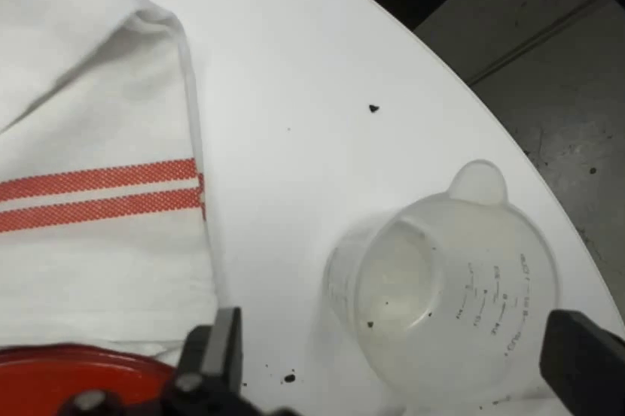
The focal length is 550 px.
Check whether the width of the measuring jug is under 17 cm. Yes
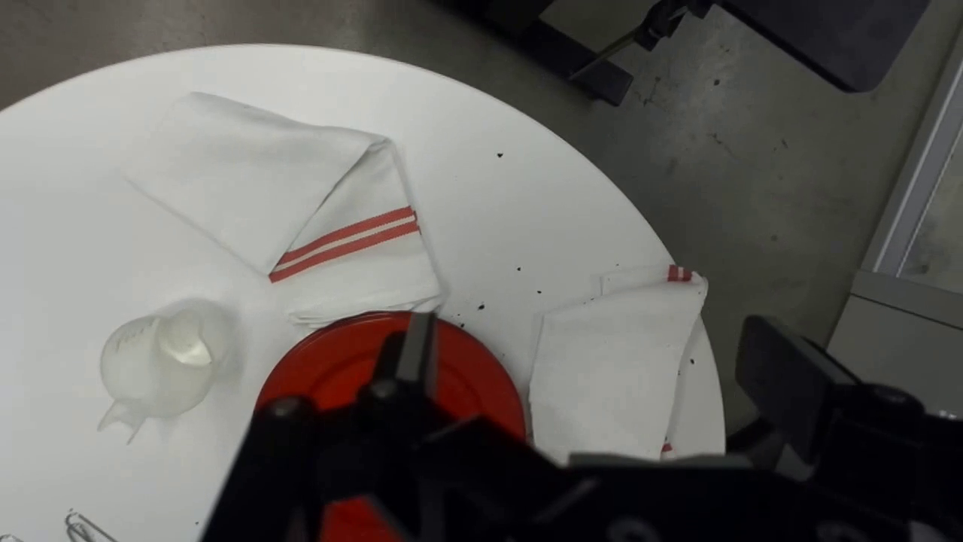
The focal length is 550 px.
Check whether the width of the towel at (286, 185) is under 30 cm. Yes
